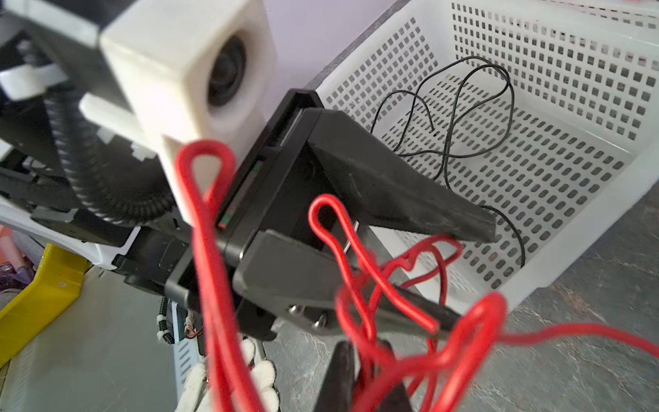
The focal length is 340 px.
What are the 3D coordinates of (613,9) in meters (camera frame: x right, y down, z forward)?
(0.250, -0.161, 0.259)

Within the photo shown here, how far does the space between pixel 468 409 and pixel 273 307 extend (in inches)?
9.46

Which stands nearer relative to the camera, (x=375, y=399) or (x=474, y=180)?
(x=375, y=399)

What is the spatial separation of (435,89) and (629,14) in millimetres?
236

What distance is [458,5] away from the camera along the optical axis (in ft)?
1.282

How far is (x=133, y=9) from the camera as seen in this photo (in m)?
0.066

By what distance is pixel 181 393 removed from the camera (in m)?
0.476

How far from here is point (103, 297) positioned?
0.707 m

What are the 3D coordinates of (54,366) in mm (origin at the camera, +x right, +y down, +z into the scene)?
(-489, 264, 680)

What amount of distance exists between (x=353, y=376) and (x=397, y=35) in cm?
44.4

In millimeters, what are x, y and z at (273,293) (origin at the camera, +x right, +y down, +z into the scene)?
(-19, 28, 121)

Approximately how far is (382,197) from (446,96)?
36.3cm

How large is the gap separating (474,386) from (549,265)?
0.140 meters

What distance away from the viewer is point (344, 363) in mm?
85

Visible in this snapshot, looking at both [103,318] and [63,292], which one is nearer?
[103,318]

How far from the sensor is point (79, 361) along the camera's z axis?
643 millimetres

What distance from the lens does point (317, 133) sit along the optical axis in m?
0.143

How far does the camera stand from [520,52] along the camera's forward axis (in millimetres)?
348

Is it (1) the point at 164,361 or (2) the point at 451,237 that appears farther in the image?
(1) the point at 164,361

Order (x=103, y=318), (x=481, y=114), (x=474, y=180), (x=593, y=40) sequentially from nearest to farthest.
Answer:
(x=593, y=40) → (x=474, y=180) → (x=481, y=114) → (x=103, y=318)

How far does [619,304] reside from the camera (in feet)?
0.855

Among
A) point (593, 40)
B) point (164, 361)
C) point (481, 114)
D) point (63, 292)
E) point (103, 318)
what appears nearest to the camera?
point (593, 40)

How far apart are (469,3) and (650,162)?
0.891 feet
